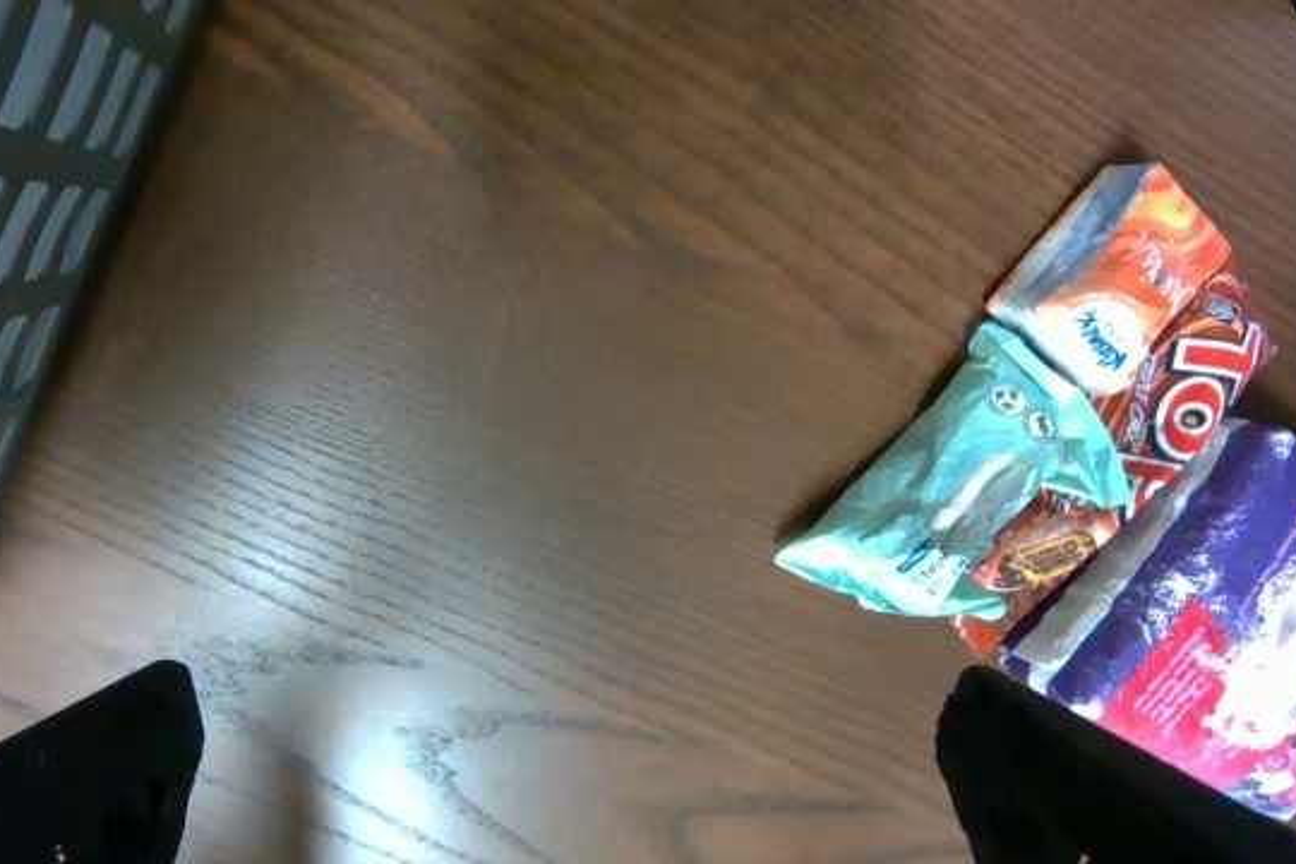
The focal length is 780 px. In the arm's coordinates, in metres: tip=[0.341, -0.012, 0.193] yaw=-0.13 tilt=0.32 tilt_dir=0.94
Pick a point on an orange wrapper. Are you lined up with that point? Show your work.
Orange wrapper: at (1117, 267)
Going straight down, the gripper lands at: (475, 427)
Offset right in the picture ≈ 0.229 m
Offset up in the picture ≈ 0.063 m
Picture right, in the arm's axes = (cos(yaw), sin(yaw)) = (cos(-0.13), sin(-0.13)) = (0.992, -0.130)
Picture up, in the arm's axes = (-sin(yaw), cos(yaw)) = (0.130, 0.992)
Move = offset right · picture right + offset up · picture up = 0.229 · (0.992, -0.130) + 0.063 · (0.130, 0.992) = (0.235, 0.033) m
Target = tip + move = (0.341, -0.012) + (0.235, 0.033) = (0.576, 0.021) m
Distance to move = √(0.235² + 0.033²) = 0.237 m
Lined up (within 0.02 m)? 0.237 ≥ 0.02, so no
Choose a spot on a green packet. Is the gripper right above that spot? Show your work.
Green packet: at (1009, 440)
Going straight down, the gripper lands at: (475, 427)
Offset right in the picture ≈ 0.190 m
Offset up in the picture ≈ 0.001 m
Picture right, in the arm's axes = (cos(yaw), sin(yaw)) = (cos(-0.13), sin(-0.13)) = (0.992, -0.130)
Picture up, in the arm's axes = (-sin(yaw), cos(yaw)) = (0.130, 0.992)
Move = offset right · picture right + offset up · picture up = 0.190 · (0.992, -0.130) + 0.001 · (0.130, 0.992) = (0.189, -0.024) m
Target = tip + move = (0.341, -0.012) + (0.189, -0.024) = (0.530, -0.036) m
Distance to move = √(0.189² + (-0.024)²) = 0.191 m
Lined up (within 0.02 m)? 0.191 ≥ 0.02, so no
